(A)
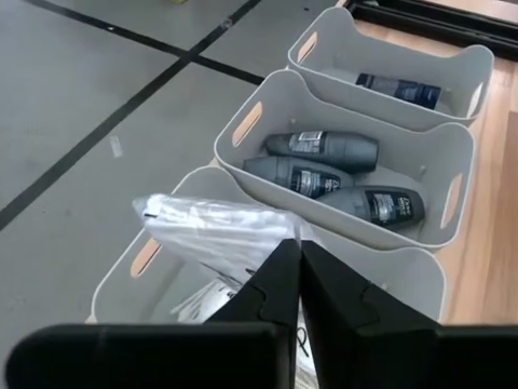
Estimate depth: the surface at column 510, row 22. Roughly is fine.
It's roughly 0.5 m from the lens.

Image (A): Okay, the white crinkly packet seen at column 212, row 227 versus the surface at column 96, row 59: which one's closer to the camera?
It's the white crinkly packet seen at column 212, row 227.

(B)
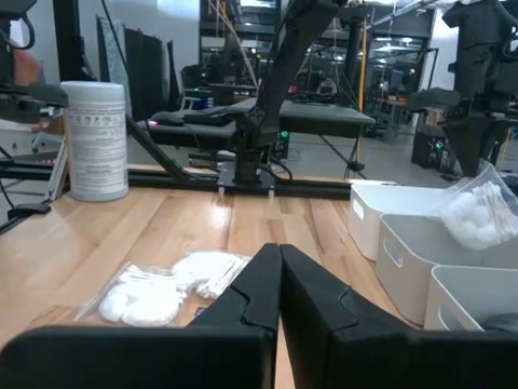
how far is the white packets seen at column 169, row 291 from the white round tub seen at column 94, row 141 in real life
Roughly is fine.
I get 0.4 m.

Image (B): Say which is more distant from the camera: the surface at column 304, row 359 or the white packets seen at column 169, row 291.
Looks like the white packets seen at column 169, row 291.

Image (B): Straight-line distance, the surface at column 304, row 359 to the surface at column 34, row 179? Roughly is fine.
Around 0.8 m.

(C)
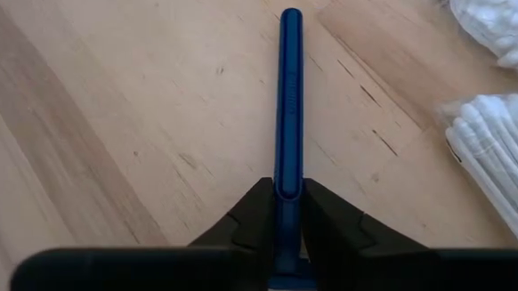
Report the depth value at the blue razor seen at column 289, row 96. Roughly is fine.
About 0.1 m from the camera.

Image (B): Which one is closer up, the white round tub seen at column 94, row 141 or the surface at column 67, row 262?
The closer one is the surface at column 67, row 262.

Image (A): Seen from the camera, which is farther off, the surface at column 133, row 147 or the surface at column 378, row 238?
Probably the surface at column 133, row 147.

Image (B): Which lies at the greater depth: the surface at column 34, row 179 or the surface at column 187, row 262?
I think the surface at column 34, row 179.

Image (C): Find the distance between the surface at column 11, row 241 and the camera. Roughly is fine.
Approximately 0.1 m.

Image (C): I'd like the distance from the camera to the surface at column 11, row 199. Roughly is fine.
Approximately 0.1 m.

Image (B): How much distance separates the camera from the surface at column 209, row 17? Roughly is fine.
Roughly 4.0 m.

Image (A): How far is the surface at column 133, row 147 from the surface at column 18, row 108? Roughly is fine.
Close to 0.6 m.

